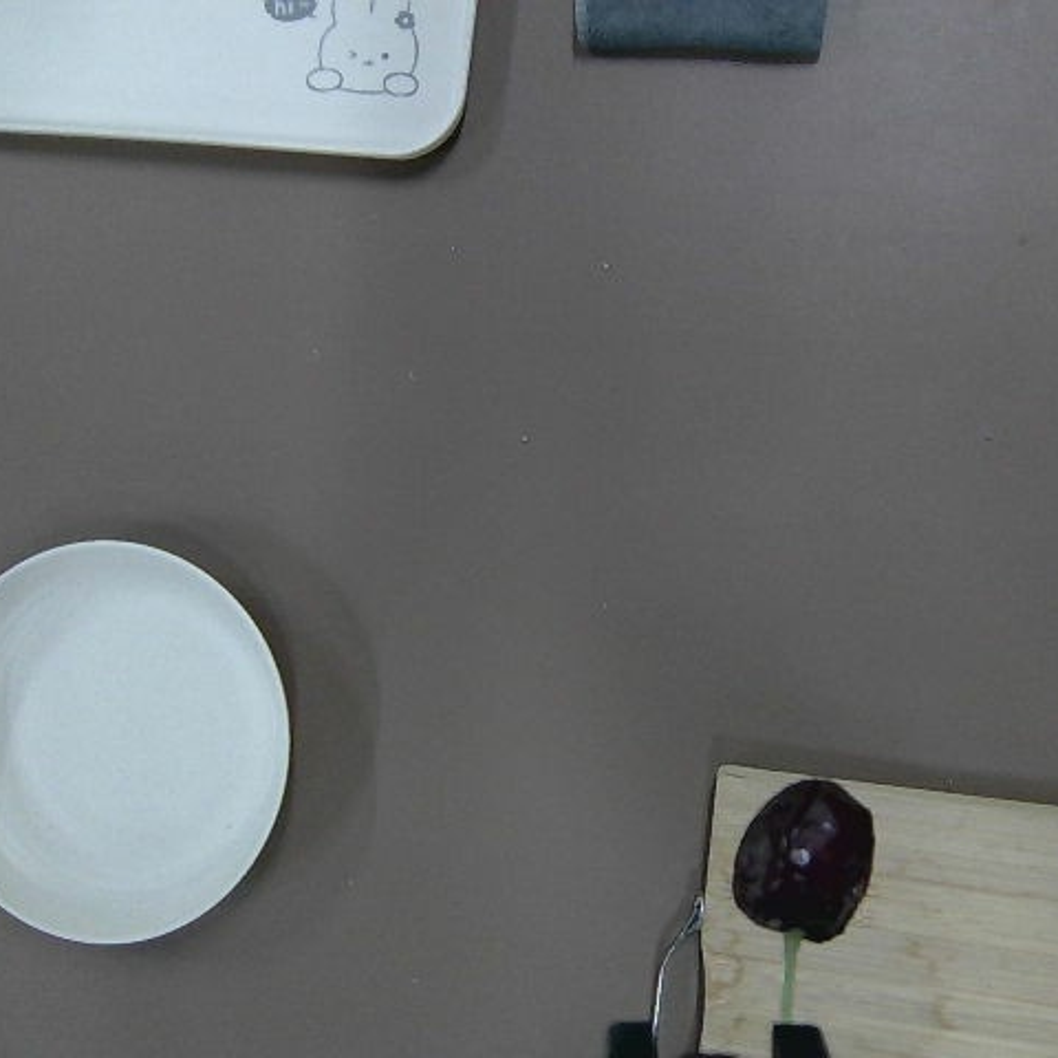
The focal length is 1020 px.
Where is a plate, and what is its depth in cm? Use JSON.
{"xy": [109, 743], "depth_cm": 53.0}
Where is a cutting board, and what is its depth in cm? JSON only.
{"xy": [1023, 918], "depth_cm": 46.2}
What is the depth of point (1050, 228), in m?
0.484
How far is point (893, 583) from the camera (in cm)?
48.8
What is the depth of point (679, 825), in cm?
49.6
